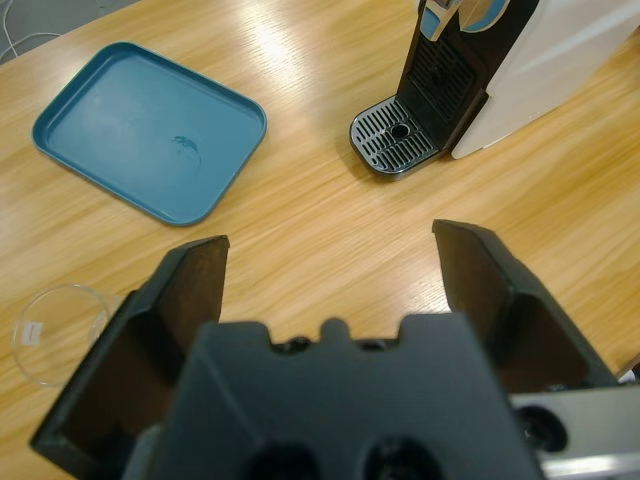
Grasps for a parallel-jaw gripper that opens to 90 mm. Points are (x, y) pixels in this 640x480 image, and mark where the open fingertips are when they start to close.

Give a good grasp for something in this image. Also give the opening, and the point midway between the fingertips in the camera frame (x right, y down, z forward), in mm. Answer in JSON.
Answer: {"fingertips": [[187, 85], [200, 68]], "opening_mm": 27, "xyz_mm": [-160, -219, 356]}

